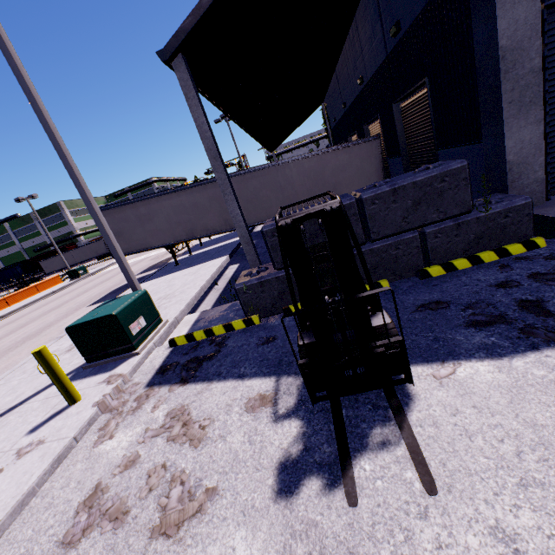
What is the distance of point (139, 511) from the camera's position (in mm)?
2865

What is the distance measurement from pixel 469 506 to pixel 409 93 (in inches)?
434

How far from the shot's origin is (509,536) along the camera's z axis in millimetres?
1831

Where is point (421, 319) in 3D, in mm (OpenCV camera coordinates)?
(2203, 642, 4234)

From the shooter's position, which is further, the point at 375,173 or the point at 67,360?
the point at 375,173

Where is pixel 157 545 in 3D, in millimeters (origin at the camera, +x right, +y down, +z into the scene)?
(-1080, 2414, 2496)

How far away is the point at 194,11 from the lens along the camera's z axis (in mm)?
5113

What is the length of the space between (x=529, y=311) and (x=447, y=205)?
2364mm

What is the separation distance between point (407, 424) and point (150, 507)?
2738 millimetres

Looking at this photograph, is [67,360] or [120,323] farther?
[67,360]

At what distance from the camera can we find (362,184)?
1370 centimetres

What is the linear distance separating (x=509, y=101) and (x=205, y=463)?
779cm

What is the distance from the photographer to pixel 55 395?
5.66 m

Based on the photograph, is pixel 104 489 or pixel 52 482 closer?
pixel 104 489

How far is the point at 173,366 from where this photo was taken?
5457mm

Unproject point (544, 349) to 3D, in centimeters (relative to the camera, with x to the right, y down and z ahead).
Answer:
(292, 79, 304)

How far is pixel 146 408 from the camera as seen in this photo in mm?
4473

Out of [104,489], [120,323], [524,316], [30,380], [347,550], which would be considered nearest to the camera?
[347,550]

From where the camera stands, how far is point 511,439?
7.71 ft

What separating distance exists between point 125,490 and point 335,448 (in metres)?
2.44

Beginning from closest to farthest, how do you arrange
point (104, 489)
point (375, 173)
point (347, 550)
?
1. point (347, 550)
2. point (104, 489)
3. point (375, 173)

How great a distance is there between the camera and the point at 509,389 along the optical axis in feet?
9.04

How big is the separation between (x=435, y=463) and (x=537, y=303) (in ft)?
9.25
